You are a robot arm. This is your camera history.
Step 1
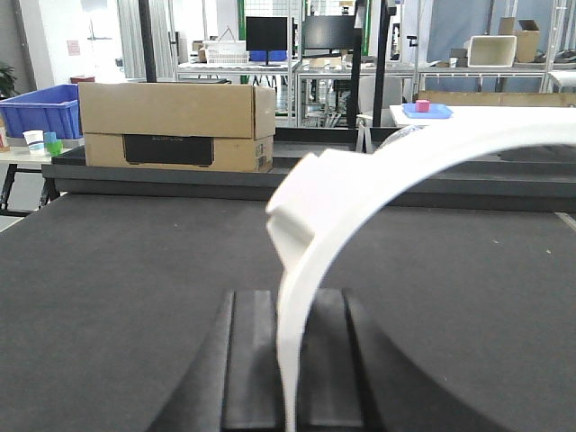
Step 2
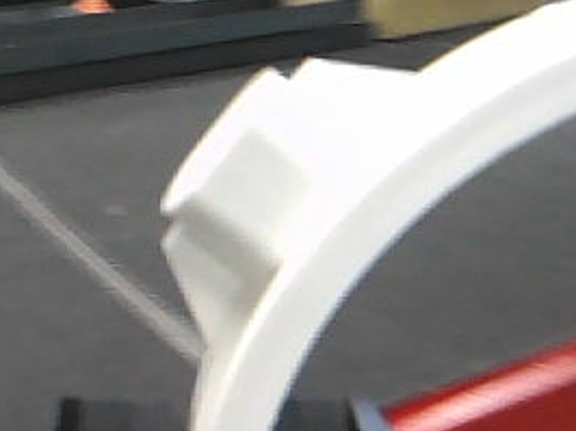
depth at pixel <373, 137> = 11.7 cm.
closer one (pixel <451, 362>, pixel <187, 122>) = Pixel <451, 362>.
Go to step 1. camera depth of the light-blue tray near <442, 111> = 236.1 cm.
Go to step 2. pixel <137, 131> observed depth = 131.8 cm.
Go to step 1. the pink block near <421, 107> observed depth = 237.7 cm.
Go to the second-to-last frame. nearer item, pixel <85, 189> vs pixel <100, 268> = Pixel <100, 268>.
